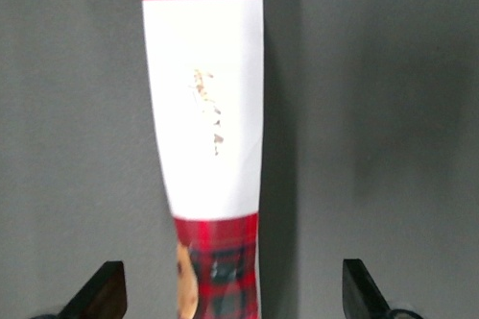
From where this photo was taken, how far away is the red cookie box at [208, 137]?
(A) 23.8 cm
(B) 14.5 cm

B

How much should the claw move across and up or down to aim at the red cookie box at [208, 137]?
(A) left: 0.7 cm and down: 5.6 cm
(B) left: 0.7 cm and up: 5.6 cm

B

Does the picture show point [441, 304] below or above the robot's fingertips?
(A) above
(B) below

B

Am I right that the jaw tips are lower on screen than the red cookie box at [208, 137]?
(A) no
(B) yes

B

